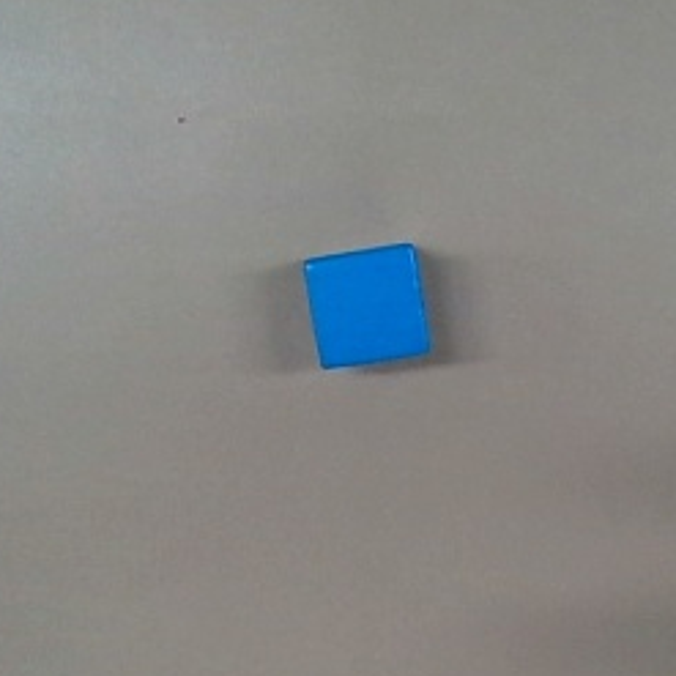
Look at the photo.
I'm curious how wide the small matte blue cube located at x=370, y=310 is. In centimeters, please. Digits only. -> 4.9
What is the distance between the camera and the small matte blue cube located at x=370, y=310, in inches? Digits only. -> 18.6
